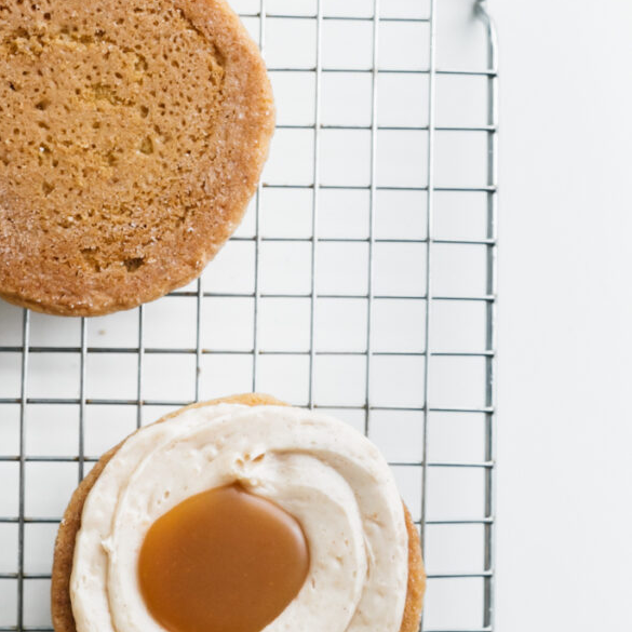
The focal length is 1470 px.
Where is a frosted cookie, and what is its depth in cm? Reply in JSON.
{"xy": [238, 581], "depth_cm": 30.6}
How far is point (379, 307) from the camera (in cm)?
33.6
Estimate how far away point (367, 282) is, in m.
0.334
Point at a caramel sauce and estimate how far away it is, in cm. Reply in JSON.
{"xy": [222, 565], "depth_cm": 30.6}
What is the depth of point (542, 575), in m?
0.343
